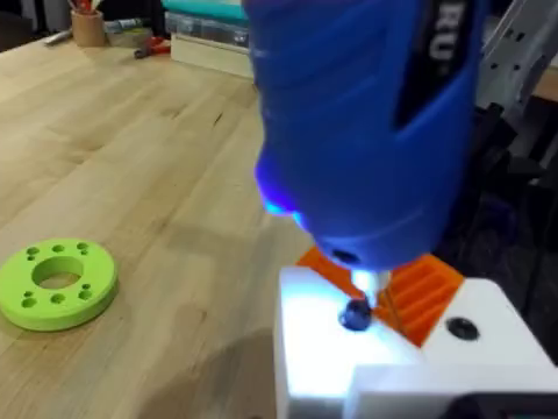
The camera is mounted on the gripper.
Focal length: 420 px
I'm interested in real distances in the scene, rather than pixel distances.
Next, the distance between the spot at pixel (177, 312) and the spot at pixel (152, 128).
=> approx. 30.9 centimetres
Next, the distance between the spot at pixel (149, 69) and the spot at pixel (234, 244).
=> approx. 45.8 centimetres
Next, the distance between the spot at pixel (198, 312) and the spot at pixel (130, 64).
=> approx. 55.2 centimetres
